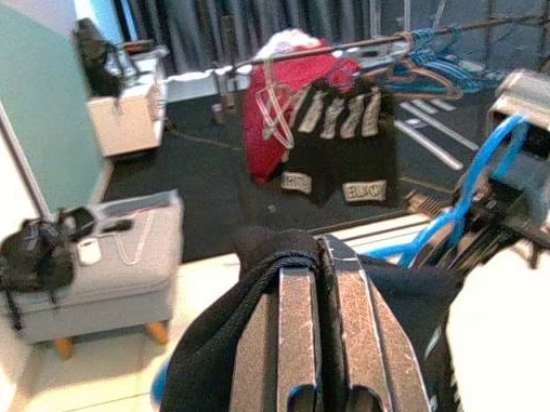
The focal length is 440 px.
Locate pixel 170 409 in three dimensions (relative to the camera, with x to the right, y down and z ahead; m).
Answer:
(-0.028, 0.054, 0.118)

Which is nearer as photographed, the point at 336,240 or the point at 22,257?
the point at 336,240

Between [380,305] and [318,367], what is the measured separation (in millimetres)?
17

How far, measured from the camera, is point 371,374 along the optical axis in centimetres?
6.4

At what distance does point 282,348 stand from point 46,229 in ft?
4.096

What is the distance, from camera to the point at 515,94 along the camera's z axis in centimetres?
26.7

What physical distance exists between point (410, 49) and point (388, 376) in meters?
1.323

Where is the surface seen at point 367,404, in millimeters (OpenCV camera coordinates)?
(13, 29, 64)

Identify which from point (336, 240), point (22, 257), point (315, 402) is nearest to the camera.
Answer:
point (315, 402)

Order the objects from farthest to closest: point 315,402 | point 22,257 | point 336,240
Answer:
1. point 22,257
2. point 336,240
3. point 315,402

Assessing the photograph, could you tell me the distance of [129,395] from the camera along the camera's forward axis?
1.139m

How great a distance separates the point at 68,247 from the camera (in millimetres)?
1162

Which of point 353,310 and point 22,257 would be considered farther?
point 22,257

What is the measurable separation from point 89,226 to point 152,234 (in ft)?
0.622

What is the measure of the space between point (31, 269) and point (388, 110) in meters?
0.999

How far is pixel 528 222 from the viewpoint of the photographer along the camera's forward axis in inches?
10.86

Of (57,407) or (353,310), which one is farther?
(57,407)

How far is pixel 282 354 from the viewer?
6.8cm

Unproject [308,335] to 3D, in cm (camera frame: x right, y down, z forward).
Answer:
(0.5, 2.1, 7.1)

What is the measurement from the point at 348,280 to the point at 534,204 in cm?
24.5

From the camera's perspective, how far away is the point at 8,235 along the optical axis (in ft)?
4.070

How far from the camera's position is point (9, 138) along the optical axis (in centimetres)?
135.6

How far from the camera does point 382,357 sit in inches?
2.70
